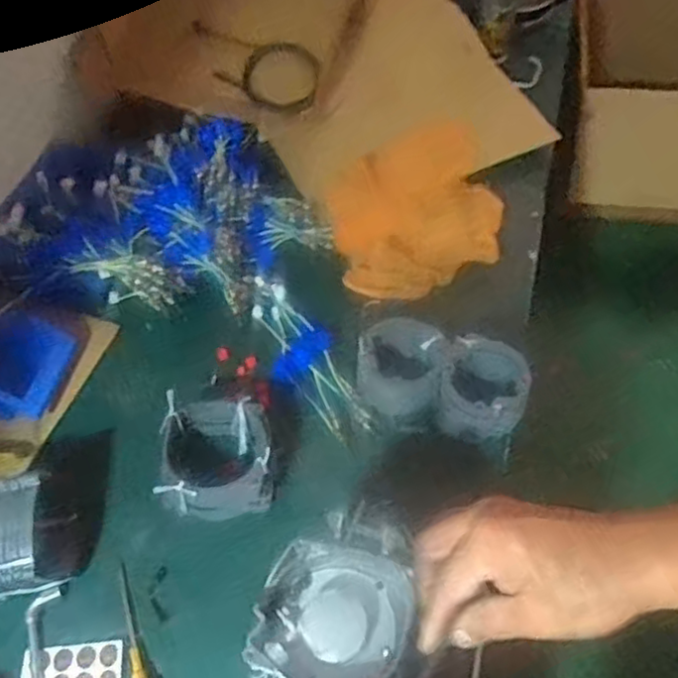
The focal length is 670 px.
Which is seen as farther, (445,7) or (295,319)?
(445,7)

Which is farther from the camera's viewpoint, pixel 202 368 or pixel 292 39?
pixel 292 39

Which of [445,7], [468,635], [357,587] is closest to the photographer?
[468,635]

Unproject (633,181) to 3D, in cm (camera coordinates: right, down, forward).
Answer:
(78.4, -41.8, 178.1)

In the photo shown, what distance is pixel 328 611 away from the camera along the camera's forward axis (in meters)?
0.537

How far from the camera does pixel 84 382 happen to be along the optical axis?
2.883 feet

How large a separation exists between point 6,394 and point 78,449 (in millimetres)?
124

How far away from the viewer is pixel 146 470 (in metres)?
0.803

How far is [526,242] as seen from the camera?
104.7 cm

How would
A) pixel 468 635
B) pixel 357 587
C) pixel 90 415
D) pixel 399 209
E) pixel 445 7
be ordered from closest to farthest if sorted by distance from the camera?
pixel 468 635 → pixel 357 587 → pixel 90 415 → pixel 399 209 → pixel 445 7

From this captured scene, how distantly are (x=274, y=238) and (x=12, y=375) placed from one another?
0.391 metres

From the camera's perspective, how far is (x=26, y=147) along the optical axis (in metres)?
0.959

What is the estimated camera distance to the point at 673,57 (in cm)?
198.6

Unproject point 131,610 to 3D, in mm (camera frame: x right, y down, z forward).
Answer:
(-222, 290, 717)

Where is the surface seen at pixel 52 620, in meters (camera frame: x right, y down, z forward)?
(-0.307, 0.300, 0.717)

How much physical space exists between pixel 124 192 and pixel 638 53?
1814mm

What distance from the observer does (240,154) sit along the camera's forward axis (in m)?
1.022

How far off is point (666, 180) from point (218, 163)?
4.189 feet

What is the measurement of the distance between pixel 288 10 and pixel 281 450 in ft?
2.265

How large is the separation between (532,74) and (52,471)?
93.8 cm

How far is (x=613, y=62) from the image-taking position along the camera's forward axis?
2.230m

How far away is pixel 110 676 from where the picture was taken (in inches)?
26.75

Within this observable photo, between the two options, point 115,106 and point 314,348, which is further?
point 115,106
